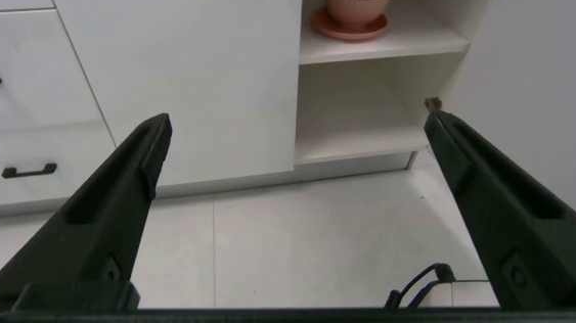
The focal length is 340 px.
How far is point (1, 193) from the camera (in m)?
0.740
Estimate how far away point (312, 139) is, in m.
0.868
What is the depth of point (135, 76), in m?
0.599
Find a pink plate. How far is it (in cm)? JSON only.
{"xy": [324, 25], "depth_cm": 72.4}
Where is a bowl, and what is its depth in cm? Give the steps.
Location: (350, 0)
Endpoints: (325, 5), (387, 5)
Size in the image = 387 - 325 = 62 px
Physical size ≈ 12.7 cm
Depth = focal length * physical size / size in the image = 340 * 12.7 / 62 = 69.6 cm
